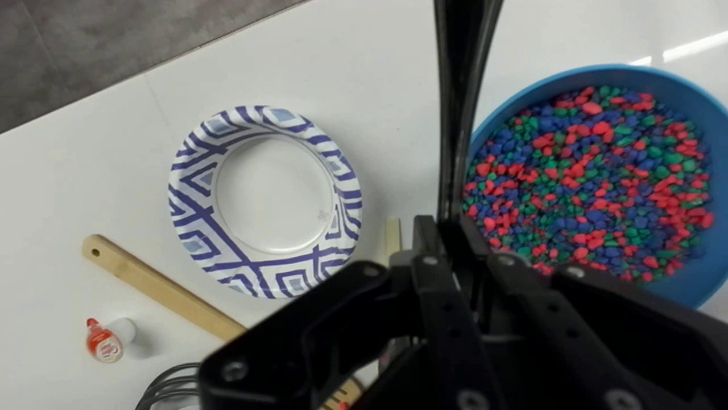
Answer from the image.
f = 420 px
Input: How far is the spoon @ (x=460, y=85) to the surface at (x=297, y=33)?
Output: 217 millimeters
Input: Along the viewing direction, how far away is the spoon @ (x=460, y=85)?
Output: 128 millimeters
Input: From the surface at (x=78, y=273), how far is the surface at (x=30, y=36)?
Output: 1238 millimeters
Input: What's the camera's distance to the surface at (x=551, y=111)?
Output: 255 millimeters
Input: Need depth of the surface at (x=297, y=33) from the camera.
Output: 308 millimeters
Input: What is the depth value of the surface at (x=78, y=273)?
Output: 394 millimeters
